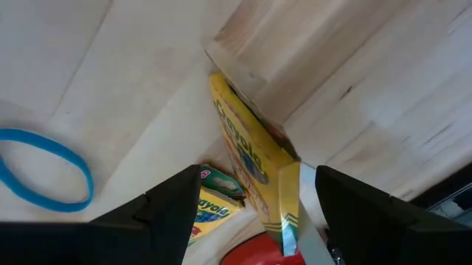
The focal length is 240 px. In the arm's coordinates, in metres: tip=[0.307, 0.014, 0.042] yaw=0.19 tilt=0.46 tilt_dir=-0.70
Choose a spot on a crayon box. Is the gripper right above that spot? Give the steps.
Crayon box: at (254, 173)
Where the gripper would land: (260, 174)
Error right in the picture ≈ 0.001 m
Error up in the picture ≈ -0.008 m
Picture right, in the arm's axes = (cos(yaw), sin(yaw)) = (cos(0.19), sin(0.19)) = (0.982, 0.189)
Picture up, in the arm's axes = (-sin(yaw), cos(yaw)) = (-0.189, 0.982)
Move = error right × picture right + error up × picture up = 0.001 × (0.982, 0.189) + (-0.008) × (-0.189, 0.982) = (0.002, -0.008) m
Goal = tip + move = (0.307, 0.014) + (0.002, -0.008) = (0.309, 0.006) m
Length of the move = √(0.002² + (-0.008)²) = 0.008 m
Lined up (within 0.02 m)? 0.008 < 0.02, so yes
